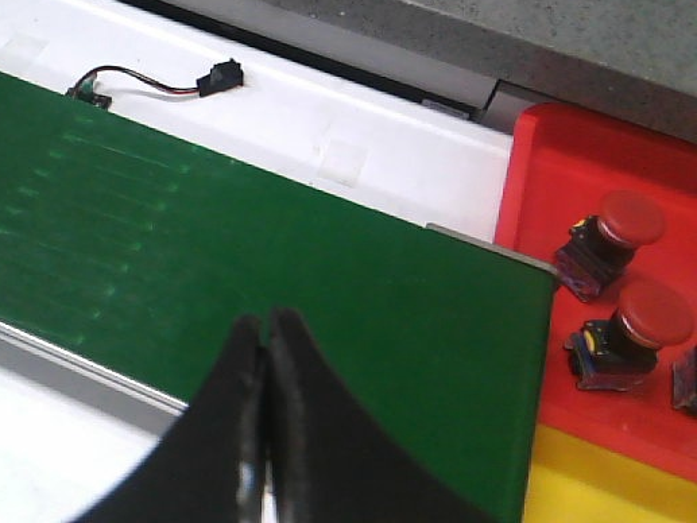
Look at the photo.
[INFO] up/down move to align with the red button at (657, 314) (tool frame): Down: 118 mm.
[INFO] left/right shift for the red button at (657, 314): Right: 205 mm.
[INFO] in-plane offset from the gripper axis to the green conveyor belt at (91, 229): Left: 99 mm, down: 82 mm.
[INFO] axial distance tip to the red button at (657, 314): 211 mm.
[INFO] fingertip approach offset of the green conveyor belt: 237 mm.
